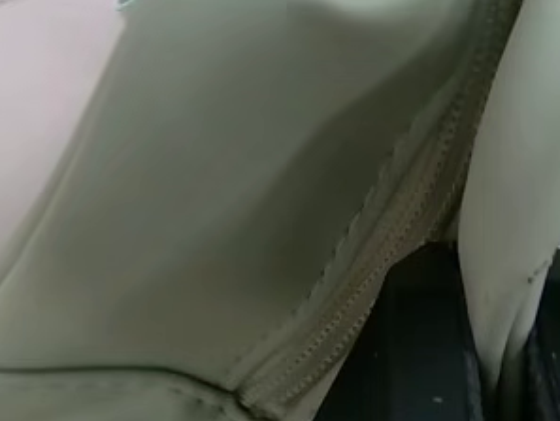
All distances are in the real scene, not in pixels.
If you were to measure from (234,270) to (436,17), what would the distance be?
0.042 meters

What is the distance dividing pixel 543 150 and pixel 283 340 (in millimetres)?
51

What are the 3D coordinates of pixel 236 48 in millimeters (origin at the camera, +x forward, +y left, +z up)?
(80, 4, 17)

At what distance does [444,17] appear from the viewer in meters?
0.076

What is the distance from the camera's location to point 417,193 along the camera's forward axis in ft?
0.290

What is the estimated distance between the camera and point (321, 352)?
0.330 feet

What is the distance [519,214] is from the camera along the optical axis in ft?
0.214

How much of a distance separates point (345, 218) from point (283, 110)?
0.059 feet

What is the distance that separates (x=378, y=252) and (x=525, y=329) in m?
0.030

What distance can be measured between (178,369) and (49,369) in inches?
0.77

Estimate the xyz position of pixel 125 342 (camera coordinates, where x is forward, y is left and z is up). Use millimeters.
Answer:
(109, 21, -19)

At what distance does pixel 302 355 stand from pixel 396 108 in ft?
0.123

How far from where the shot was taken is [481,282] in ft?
0.222

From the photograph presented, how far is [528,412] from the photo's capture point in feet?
0.204

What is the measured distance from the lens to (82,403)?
0.388ft

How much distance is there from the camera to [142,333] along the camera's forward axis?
0.353 feet

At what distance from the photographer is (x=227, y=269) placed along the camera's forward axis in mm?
99

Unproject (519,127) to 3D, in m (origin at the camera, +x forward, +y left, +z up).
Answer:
(0.065, -0.022, 0.008)
